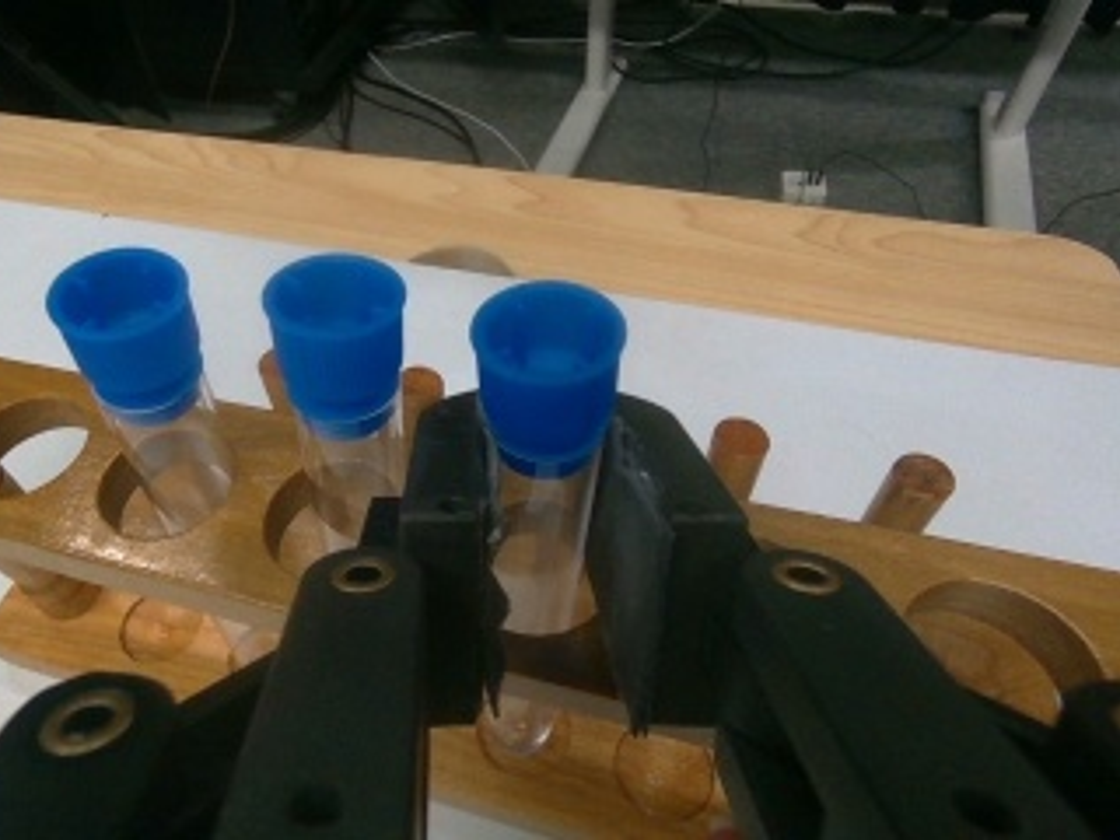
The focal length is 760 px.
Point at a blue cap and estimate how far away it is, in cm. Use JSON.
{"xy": [551, 323], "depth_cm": 7.3}
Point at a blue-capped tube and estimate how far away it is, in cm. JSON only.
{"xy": [124, 316], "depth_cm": 9.4}
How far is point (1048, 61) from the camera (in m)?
1.25
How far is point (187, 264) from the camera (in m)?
0.30
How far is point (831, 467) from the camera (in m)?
0.22
